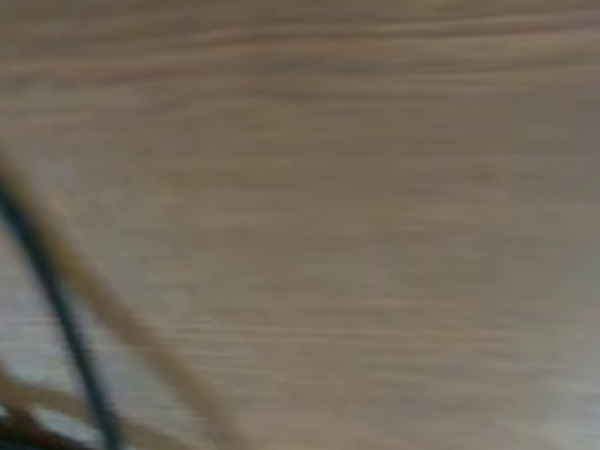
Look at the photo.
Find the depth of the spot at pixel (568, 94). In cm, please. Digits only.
17.9
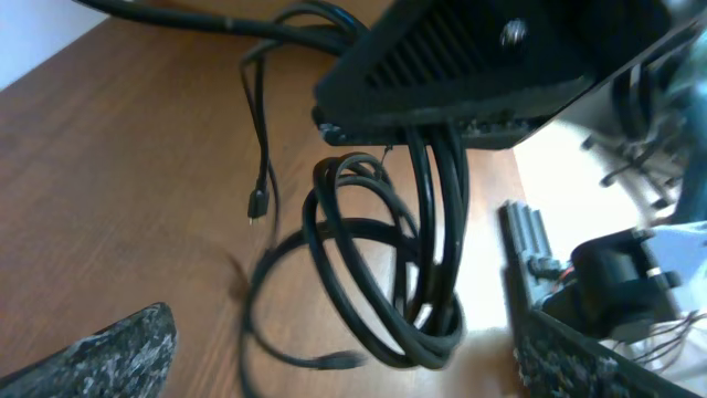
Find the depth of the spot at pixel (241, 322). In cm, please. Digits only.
36.9
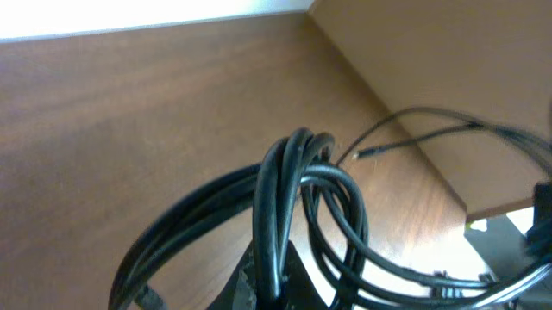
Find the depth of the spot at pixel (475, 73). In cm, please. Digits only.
72.1
